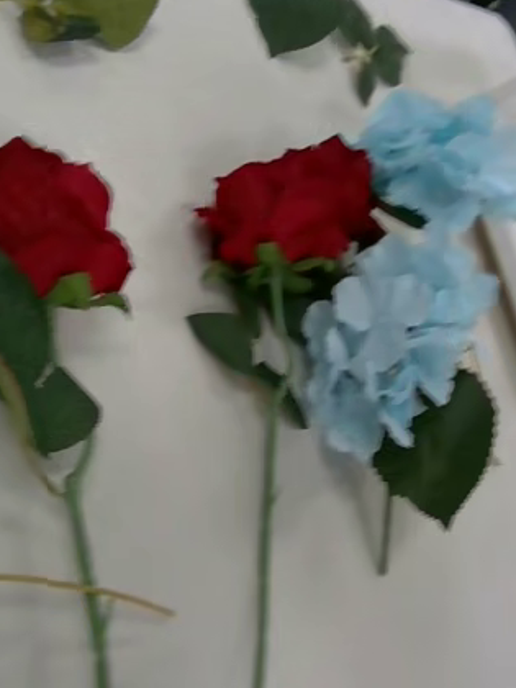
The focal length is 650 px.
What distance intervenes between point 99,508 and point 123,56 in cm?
27.6

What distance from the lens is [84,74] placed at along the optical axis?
378mm

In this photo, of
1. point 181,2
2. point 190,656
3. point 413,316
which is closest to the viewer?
point 190,656

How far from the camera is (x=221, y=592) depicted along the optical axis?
34.8 centimetres

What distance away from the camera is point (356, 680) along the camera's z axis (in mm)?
405

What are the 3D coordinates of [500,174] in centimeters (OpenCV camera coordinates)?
(16.5, -11.5, 45.3)

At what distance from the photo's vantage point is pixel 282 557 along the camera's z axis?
388 mm

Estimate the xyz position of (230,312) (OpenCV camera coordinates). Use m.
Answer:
(-0.018, -0.020, 0.411)

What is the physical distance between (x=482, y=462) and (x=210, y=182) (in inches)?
9.88

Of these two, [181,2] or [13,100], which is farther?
[181,2]

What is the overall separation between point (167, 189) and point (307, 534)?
0.23 meters

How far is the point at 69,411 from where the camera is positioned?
277 millimetres

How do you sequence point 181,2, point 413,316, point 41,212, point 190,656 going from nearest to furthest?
point 41,212 → point 190,656 → point 413,316 → point 181,2

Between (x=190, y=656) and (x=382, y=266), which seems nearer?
(x=190, y=656)

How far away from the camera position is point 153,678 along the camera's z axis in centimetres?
30.3

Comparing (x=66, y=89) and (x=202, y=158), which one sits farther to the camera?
(x=202, y=158)

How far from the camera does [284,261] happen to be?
0.39 m

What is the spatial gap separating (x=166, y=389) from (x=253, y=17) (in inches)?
12.85

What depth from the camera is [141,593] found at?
1.024 ft

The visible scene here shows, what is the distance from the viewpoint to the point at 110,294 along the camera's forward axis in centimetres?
28.9

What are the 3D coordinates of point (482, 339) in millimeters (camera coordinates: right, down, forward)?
(227, -3, 665)

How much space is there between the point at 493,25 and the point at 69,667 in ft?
3.26

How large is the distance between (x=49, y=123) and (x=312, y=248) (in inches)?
6.44
